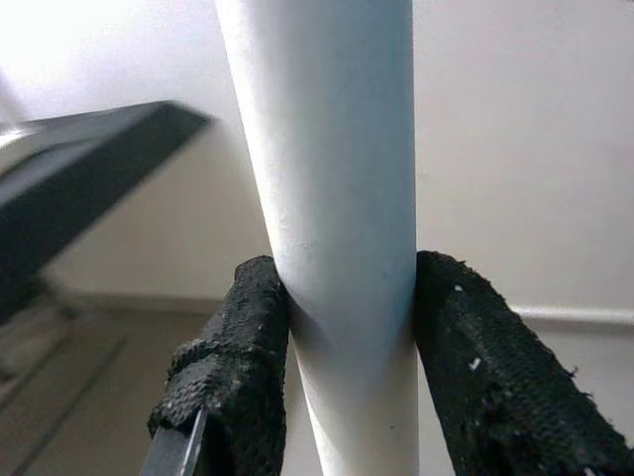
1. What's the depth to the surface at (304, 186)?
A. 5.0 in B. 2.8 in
B
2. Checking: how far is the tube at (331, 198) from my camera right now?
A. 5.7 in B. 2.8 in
B
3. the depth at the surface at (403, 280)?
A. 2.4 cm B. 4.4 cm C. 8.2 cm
C
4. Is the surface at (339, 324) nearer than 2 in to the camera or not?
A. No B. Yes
A
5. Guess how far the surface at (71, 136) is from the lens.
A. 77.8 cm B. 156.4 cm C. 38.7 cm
A
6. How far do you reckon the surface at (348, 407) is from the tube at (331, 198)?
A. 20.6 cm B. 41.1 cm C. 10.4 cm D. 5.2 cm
D
